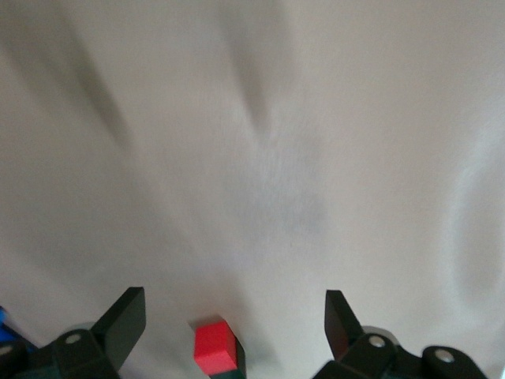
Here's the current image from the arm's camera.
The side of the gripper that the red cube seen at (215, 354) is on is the left.
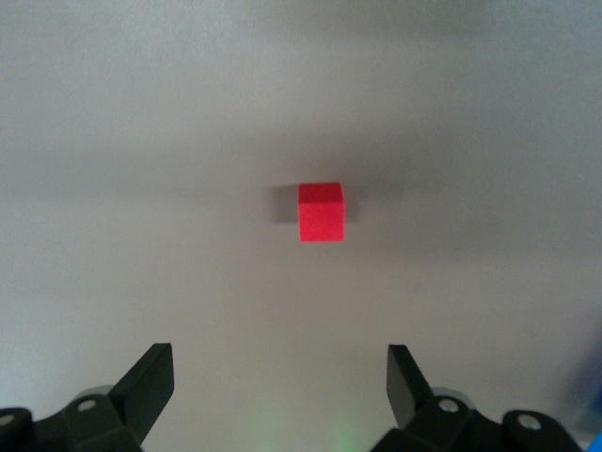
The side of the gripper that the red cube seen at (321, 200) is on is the right.
